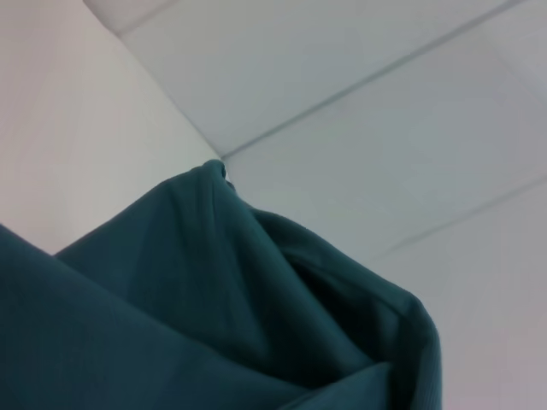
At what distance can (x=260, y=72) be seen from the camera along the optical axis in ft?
3.30

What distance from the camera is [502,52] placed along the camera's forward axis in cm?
100.6

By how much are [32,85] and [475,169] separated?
2.374 feet

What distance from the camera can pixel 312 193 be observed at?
3.411 feet

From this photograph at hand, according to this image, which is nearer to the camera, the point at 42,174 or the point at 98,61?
the point at 42,174

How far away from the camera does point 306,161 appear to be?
107.8 cm

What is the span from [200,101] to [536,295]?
2.214 feet

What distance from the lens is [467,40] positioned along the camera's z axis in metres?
1.04

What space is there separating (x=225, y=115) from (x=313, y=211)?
0.880 ft

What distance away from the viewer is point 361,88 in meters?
1.10

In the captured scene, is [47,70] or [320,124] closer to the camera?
[47,70]

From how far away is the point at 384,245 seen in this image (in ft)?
3.05

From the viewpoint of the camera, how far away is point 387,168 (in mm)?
994

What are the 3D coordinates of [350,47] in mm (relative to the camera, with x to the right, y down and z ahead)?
(161, -315, 1018)

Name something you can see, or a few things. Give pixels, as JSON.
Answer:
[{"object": "shirt", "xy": [214, 299]}]

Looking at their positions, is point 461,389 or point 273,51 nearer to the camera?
point 461,389

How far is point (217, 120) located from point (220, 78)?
10.6 cm

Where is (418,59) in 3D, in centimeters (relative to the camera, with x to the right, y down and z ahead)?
(30.7, -30.5, 106.9)
